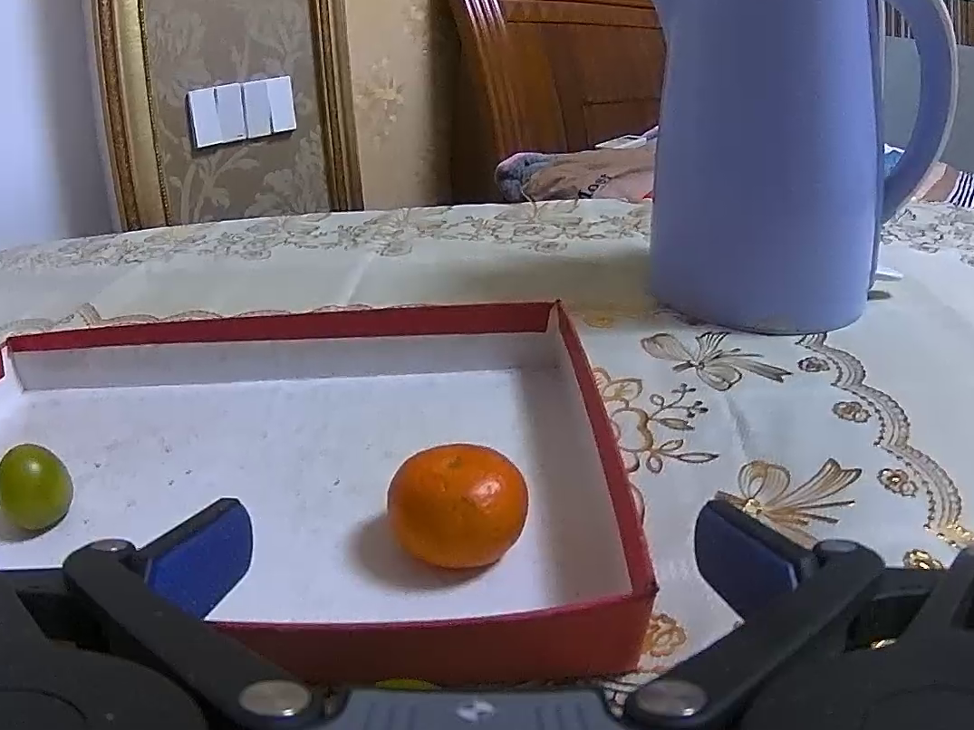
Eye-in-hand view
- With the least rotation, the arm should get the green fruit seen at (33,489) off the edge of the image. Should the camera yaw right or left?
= right
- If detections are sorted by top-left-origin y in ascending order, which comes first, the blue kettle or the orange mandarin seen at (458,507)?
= the blue kettle
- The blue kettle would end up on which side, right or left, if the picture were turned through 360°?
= right
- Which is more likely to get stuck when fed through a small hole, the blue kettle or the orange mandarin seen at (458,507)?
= the blue kettle
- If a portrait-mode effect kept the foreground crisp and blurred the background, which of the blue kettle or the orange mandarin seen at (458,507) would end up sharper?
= the orange mandarin
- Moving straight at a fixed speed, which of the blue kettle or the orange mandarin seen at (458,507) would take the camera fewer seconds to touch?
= the orange mandarin
